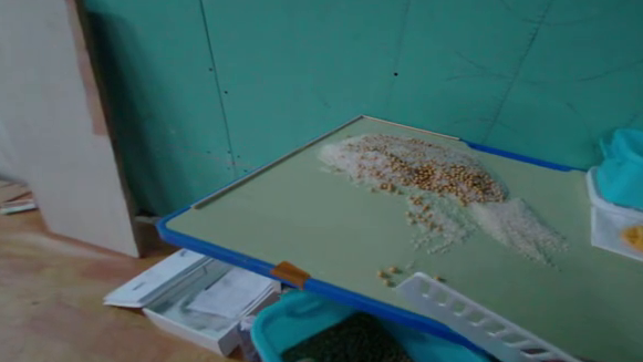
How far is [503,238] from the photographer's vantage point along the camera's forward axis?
363 mm

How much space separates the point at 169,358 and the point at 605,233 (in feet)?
3.779

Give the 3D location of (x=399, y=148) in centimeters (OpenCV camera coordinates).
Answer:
(12.5, -6.9, 53.5)

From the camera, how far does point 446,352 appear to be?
310 mm

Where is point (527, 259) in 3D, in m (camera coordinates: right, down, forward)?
(0.224, 0.115, 0.335)

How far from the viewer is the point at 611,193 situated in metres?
0.416

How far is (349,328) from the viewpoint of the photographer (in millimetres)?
405

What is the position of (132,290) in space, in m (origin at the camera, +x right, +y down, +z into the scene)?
(-0.506, 0.409, 1.170)

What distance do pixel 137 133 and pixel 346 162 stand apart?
888 mm

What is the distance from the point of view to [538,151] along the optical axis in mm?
533

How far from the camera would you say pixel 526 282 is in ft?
1.013

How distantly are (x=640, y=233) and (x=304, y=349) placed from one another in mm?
439

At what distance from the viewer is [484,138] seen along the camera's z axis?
572mm

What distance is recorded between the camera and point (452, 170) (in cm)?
47.3

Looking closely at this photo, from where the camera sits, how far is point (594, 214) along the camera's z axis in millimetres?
392
